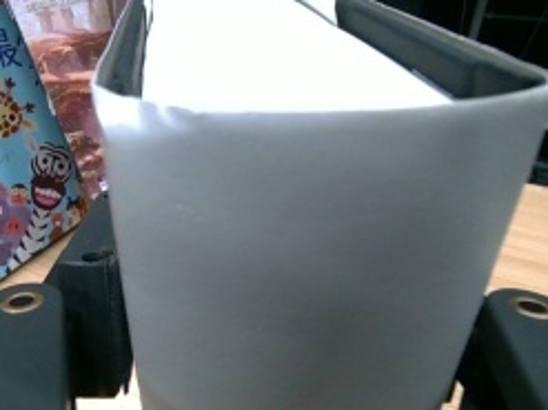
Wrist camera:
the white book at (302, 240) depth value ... 1.9 in
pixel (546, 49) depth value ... 67.3 in
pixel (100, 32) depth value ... 13.0 in
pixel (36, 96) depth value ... 13.5 in
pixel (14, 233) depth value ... 13.1 in
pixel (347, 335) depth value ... 2.2 in
